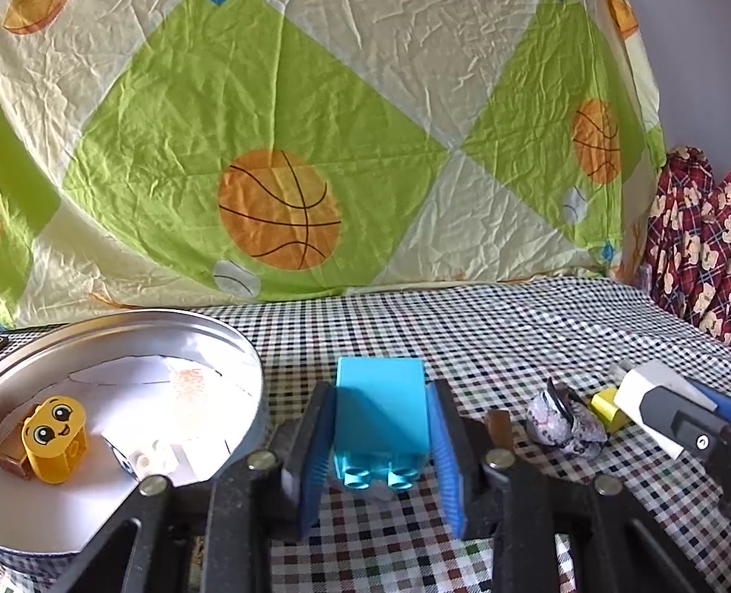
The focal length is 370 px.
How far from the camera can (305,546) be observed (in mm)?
162

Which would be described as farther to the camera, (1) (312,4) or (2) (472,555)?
(1) (312,4)

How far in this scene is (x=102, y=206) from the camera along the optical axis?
37.7 centimetres

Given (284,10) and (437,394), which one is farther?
(284,10)

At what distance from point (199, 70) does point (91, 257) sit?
0.944ft

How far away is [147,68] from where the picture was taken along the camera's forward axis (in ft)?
1.065

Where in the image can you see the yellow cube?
[611,410]

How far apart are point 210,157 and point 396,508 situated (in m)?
0.413

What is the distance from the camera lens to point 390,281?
1.732ft

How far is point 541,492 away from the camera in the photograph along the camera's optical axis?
0.207 ft

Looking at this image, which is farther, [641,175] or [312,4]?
[641,175]

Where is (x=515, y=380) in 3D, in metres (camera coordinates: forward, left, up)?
(0.314, -0.139, -0.079)

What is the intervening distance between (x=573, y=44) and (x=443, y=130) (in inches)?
13.42

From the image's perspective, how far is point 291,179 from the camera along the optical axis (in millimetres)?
431

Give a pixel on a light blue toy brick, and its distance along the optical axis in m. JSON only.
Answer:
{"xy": [382, 416], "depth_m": 0.117}

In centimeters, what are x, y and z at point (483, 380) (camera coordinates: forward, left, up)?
(31.9, -10.9, -7.8)

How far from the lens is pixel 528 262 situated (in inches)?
22.14

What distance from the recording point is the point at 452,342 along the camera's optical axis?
1.283 ft

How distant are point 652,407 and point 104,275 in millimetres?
581
